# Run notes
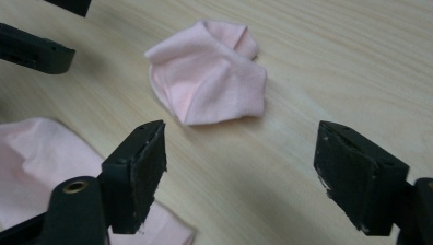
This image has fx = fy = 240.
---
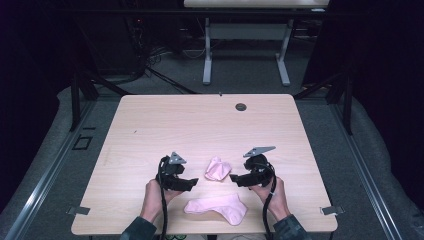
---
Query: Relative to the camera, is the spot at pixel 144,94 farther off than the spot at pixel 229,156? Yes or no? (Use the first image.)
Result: Yes.
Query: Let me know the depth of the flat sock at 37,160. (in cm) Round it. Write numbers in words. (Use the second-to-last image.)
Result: Nineteen centimetres.
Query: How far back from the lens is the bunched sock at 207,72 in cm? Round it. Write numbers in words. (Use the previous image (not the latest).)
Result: Seventeen centimetres.
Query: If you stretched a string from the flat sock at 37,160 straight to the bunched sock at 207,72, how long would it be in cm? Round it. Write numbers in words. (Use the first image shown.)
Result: Fifteen centimetres.
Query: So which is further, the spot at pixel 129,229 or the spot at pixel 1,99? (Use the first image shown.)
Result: The spot at pixel 1,99.
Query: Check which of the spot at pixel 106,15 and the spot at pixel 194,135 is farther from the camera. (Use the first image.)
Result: The spot at pixel 106,15.
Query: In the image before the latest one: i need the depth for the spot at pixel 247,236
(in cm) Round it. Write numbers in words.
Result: Fourteen centimetres.
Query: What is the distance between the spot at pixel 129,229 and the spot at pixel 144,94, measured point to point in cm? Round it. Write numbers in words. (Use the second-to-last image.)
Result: Fourteen centimetres.
